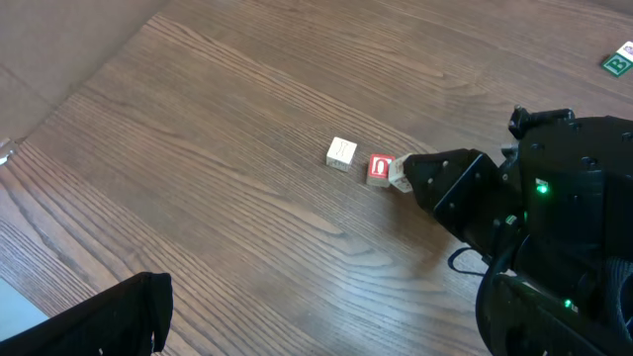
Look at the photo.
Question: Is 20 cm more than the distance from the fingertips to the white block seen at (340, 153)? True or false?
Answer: false

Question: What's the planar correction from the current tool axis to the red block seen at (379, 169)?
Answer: right 7.4 cm / down 8.9 cm

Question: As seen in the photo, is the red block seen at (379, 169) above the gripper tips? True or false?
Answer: true

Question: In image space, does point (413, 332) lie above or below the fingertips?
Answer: below

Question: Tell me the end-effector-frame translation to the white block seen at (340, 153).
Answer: right 2.9 cm / down 7.6 cm / forward 30.0 cm

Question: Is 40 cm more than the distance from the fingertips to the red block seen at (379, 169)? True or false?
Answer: true

